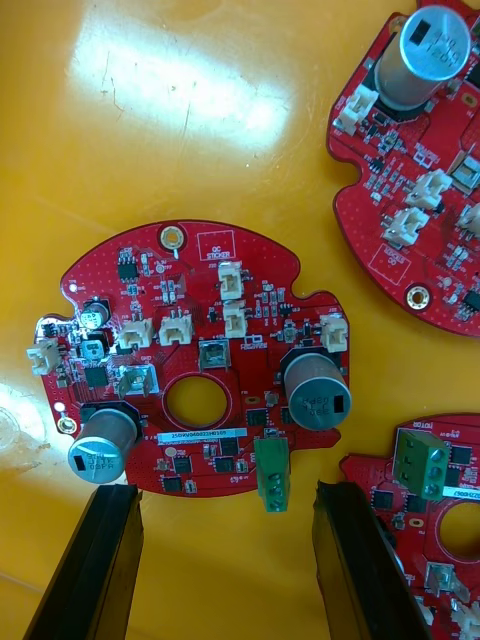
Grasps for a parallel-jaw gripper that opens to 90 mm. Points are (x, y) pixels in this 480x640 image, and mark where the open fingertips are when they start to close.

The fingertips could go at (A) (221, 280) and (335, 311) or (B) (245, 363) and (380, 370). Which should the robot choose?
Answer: B

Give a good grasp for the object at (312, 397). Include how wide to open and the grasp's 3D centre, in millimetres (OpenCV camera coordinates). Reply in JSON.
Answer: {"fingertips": [[246, 370], [379, 370]], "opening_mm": 37, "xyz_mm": [23, 17, 110]}

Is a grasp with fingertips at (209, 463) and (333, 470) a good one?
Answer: Yes

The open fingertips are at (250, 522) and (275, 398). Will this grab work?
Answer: No

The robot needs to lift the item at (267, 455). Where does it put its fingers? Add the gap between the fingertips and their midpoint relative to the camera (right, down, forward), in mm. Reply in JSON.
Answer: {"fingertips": [[220, 459], [319, 472]], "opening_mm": 31, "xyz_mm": [12, 48, 122]}

